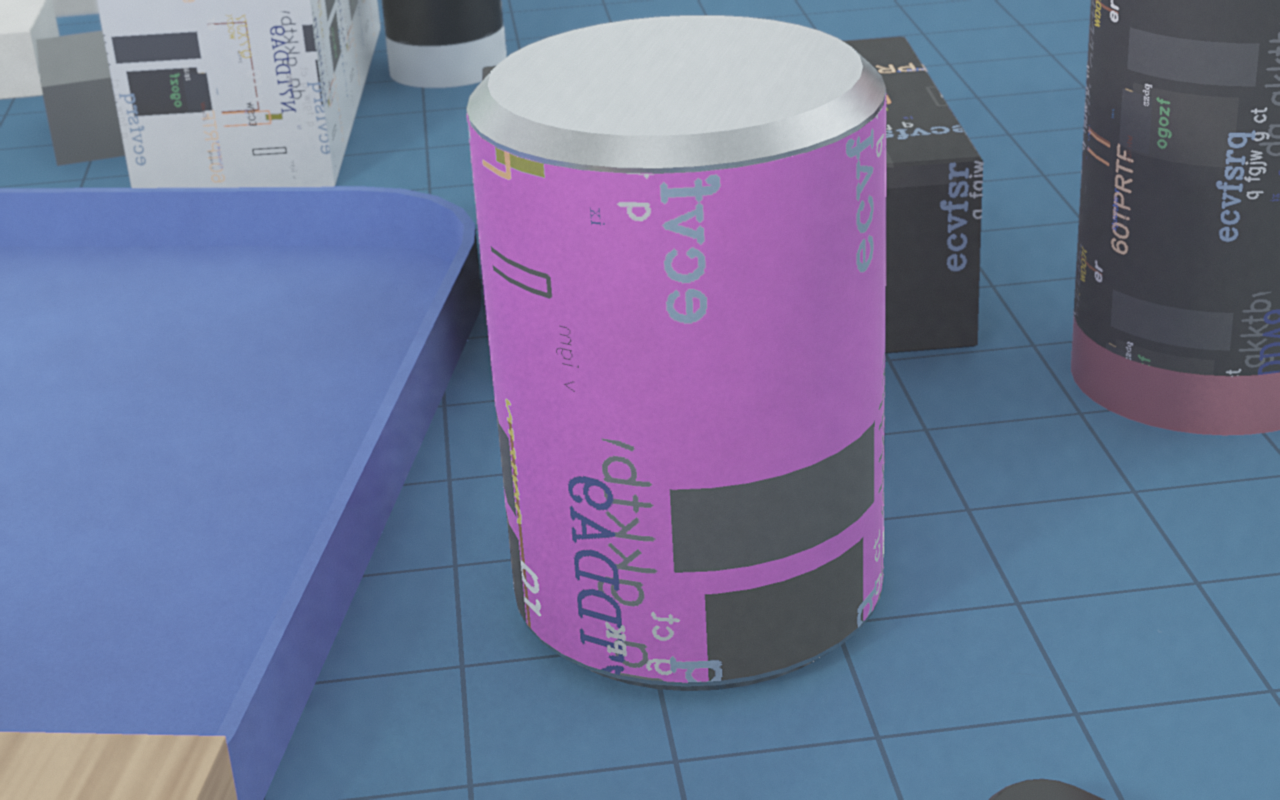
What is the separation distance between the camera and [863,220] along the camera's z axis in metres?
0.337

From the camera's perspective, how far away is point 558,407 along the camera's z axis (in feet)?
1.128

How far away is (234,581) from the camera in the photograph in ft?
1.326

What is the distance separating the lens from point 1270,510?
0.413 meters

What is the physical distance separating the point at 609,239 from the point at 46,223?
29.8cm

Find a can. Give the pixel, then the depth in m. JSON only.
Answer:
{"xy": [687, 342], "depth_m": 0.329}

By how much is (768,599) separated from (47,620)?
0.487 ft

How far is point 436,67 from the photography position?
0.688 m

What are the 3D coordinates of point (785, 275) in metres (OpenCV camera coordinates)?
(0.024, -0.021, 0.328)

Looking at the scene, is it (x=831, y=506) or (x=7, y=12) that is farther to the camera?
(x=7, y=12)

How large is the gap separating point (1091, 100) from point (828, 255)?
0.131m

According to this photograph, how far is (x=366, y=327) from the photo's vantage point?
0.510 meters

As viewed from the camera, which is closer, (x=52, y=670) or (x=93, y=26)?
(x=52, y=670)

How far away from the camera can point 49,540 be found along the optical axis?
42.3cm

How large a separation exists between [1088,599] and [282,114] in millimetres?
315

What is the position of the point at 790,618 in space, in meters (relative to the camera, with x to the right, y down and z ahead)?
(0.028, 0.040, 0.359)

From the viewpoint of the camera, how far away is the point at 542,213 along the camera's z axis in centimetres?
32.7
